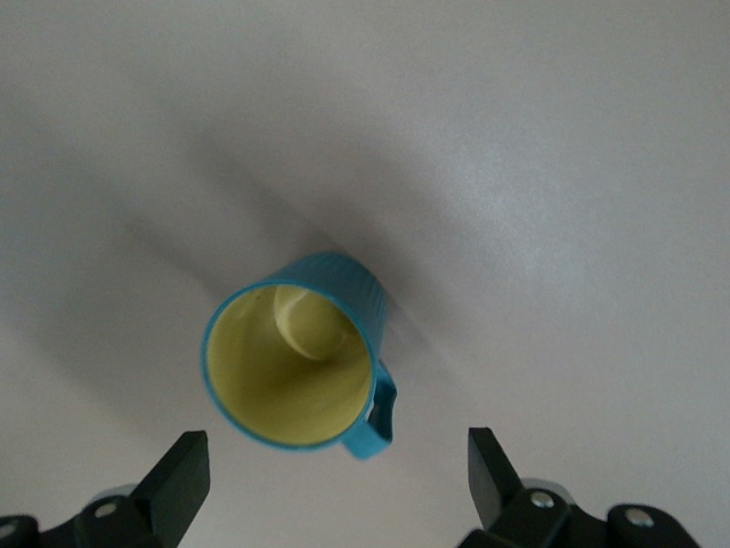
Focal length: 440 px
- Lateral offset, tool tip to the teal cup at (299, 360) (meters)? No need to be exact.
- Left by 0.03 m
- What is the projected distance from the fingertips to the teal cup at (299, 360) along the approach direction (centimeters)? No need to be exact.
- 12 cm
